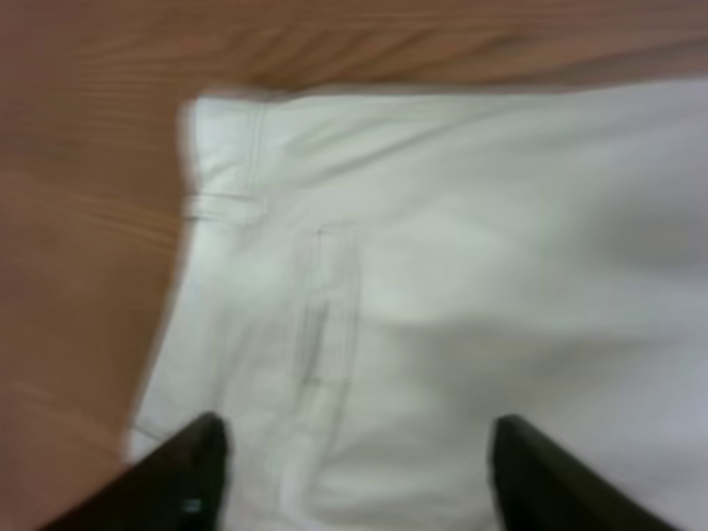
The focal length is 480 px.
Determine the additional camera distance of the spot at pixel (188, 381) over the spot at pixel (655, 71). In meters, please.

About 0.111 m further away.

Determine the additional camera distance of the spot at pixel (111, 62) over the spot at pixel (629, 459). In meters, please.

About 0.178 m further away.

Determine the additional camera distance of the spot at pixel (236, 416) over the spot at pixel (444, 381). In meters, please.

About 0.058 m further away.

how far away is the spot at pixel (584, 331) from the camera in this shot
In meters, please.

Depth: 0.197 m.

